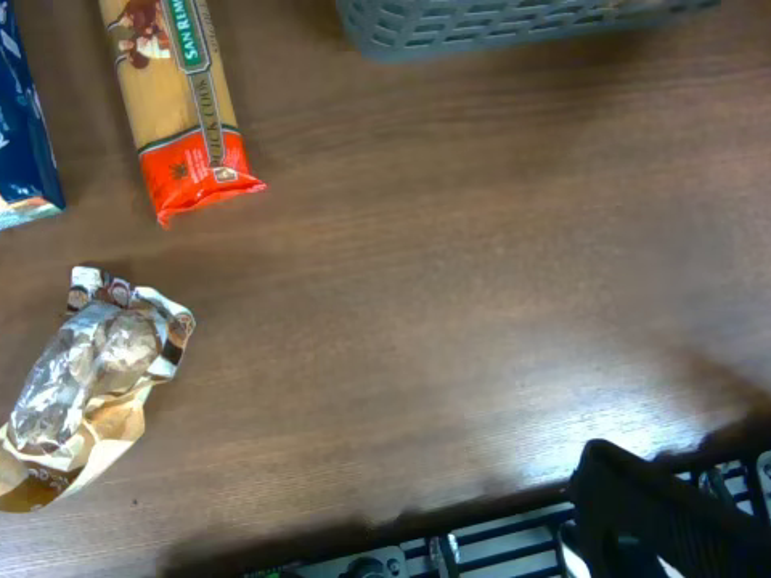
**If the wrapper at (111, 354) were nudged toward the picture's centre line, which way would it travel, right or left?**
right

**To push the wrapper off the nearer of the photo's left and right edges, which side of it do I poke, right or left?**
right

